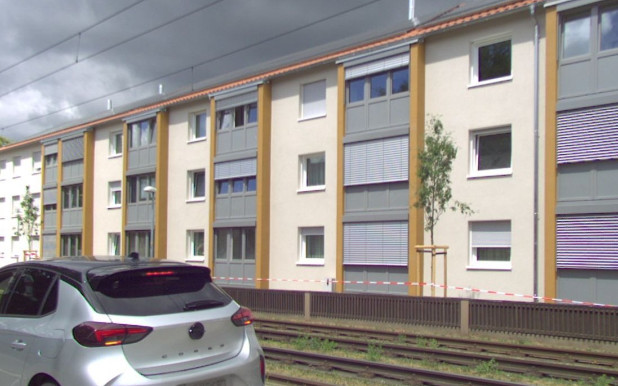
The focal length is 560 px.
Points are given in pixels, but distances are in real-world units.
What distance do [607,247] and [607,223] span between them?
59 centimetres

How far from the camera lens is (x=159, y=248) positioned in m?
25.8

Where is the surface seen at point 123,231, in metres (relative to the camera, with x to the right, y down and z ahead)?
(-9.29, 1.86, 27.70)

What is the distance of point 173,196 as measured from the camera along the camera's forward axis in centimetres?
2601

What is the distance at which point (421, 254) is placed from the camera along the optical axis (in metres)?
17.5

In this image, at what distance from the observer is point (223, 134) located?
2354 centimetres

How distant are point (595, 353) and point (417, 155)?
9.24m

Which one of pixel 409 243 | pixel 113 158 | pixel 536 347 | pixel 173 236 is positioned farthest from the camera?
pixel 113 158

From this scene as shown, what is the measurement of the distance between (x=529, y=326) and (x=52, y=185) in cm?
3011

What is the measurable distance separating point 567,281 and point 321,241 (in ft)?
29.6

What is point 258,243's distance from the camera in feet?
70.7

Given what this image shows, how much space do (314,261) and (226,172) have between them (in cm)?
533

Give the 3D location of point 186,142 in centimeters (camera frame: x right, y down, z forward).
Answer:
(-562, -224, 2579)

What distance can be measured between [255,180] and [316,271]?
14.1ft

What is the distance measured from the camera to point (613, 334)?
924cm

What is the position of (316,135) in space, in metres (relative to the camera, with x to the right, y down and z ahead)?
(0.24, -2.01, 20.88)

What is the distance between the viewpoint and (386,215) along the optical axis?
1820cm

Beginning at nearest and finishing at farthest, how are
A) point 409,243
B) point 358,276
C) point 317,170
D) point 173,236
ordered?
point 409,243, point 358,276, point 317,170, point 173,236

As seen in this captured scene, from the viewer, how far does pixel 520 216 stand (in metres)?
15.9

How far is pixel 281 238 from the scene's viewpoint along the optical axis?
21561 millimetres

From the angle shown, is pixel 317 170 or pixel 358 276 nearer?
pixel 358 276

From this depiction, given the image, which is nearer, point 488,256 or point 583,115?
point 583,115

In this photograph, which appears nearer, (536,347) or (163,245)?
(536,347)
